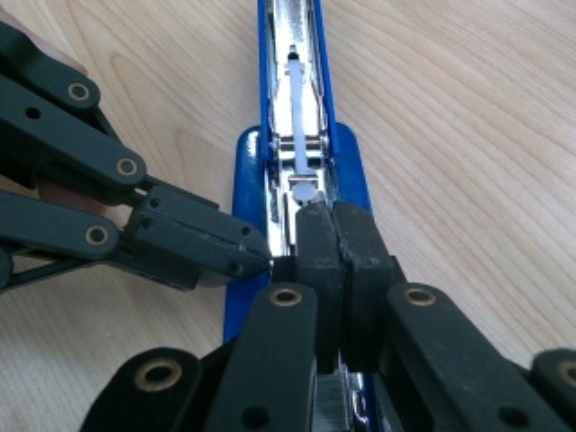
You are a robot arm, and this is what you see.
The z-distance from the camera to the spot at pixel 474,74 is 18.4 centimetres.
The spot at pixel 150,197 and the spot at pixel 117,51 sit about 12.8 centimetres from each other.
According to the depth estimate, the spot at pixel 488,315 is 13.7 centimetres from the camera.
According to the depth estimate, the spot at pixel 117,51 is 19.2 centimetres from the camera.
